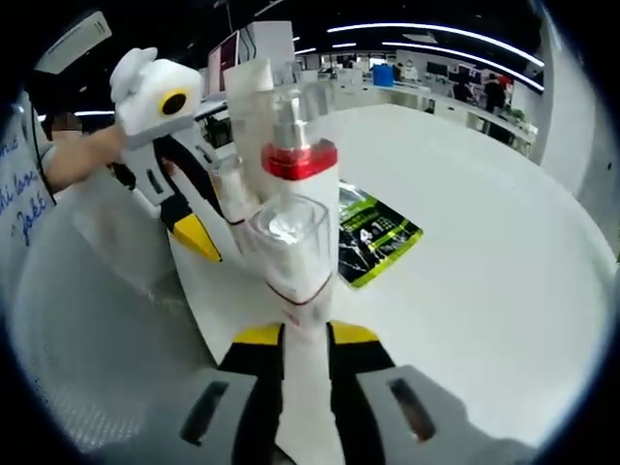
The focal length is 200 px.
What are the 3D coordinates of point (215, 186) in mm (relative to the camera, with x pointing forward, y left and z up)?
(129, 64, 31)

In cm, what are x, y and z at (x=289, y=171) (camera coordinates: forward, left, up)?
(10.0, 1.0, 3.0)

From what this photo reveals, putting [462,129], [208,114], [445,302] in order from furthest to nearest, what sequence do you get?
1. [462,129]
2. [208,114]
3. [445,302]

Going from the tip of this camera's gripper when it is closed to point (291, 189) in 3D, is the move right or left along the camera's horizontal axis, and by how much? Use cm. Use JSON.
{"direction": "left", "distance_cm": 2.0}

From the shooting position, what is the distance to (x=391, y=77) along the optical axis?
197.1 centimetres

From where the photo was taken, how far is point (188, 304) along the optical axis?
183 millimetres

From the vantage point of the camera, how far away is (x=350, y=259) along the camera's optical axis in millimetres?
204

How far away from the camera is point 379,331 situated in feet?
0.48

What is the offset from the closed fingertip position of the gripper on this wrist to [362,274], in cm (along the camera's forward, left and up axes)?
(6.2, -4.2, 1.3)

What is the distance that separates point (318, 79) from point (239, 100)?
3.86 metres

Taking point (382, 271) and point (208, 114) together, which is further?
point (208, 114)

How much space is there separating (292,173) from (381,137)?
471mm

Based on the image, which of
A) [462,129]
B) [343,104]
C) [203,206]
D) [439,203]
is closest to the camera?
[439,203]

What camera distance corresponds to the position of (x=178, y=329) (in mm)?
162

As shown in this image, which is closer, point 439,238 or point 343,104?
point 439,238

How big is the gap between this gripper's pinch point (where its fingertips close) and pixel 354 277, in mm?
69

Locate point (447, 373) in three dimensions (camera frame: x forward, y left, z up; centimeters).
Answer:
(10.6, -11.3, -11.6)

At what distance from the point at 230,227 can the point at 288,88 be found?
0.10 m

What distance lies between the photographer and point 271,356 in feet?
0.23

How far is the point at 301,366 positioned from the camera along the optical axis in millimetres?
133

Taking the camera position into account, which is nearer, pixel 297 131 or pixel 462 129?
pixel 297 131

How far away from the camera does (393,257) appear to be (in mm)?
200

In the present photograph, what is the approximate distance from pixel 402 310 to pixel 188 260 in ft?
0.81

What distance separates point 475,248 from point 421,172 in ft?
0.61

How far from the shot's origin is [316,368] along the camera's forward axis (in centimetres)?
13.1

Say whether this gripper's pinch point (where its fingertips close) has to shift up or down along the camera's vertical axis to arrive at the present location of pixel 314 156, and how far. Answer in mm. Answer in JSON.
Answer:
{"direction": "up", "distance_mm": 94}

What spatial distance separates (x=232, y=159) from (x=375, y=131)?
50.3 centimetres
